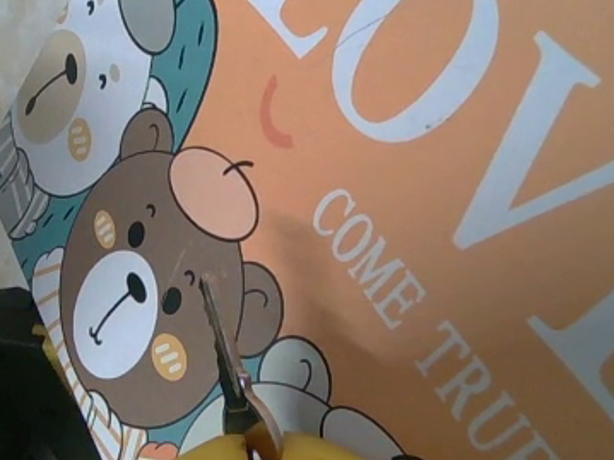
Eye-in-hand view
Tell me the distance from the viewpoint to the key at (219,337). -> 0.104 meters.
Roughly how far is the point at (240,207) from the key at (219,337) in the actual scene? -> 0.020 meters.
what's the real distance the point at (539,459) to the point at (200,118) -> 0.071 meters.
I'd like the distance from the camera to the point at (218,207). -> 0.108 meters.
Give an estimate of the distance between the point at (218,207) and the point at (495,211). -> 0.045 meters.
